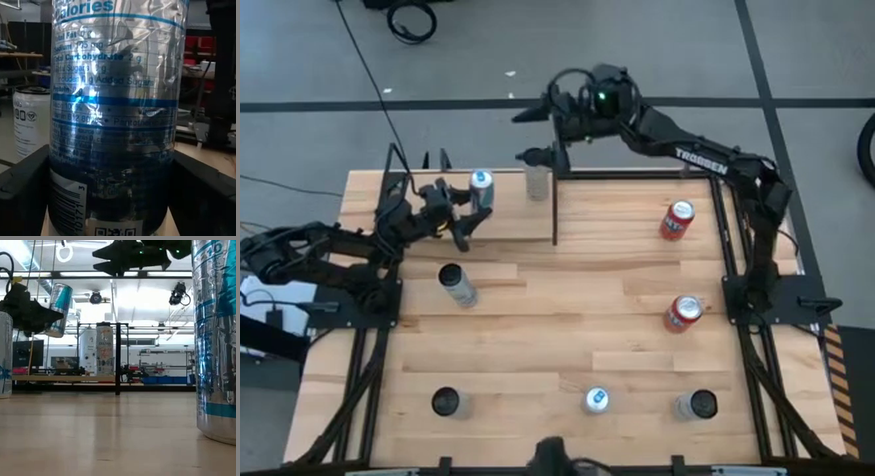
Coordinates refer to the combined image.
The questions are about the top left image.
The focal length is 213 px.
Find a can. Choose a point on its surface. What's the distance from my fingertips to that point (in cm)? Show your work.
Where the fingertips would meet: pixel (110, 157), depth ≈ 11.0 cm
Can: pixel (113, 112), depth ≈ 7.0 cm
Ahead = object depth - fingertip depth = 7.0 - 11.0 = -4.0 cm
Right of the fingertips ≈ -0.3 cm
Down from the fingertips ≈ -2.2 cm
Total distance = √(ahead² + right² + down²) = √((-4.0)² + (-0.3)² + (-2.2)²) = 4.6 cm
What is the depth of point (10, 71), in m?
3.565
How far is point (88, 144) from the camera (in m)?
0.072
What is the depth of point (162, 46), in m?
0.071
